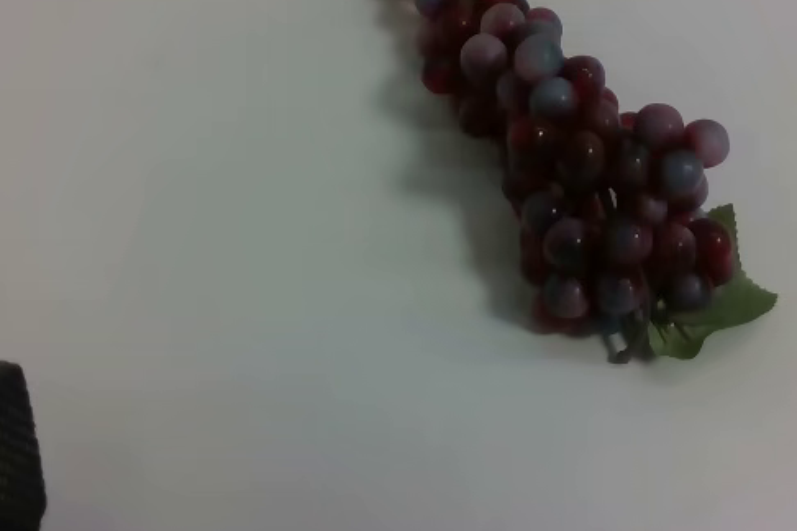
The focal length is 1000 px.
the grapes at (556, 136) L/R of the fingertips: Right
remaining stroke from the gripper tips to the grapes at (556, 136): 249 mm
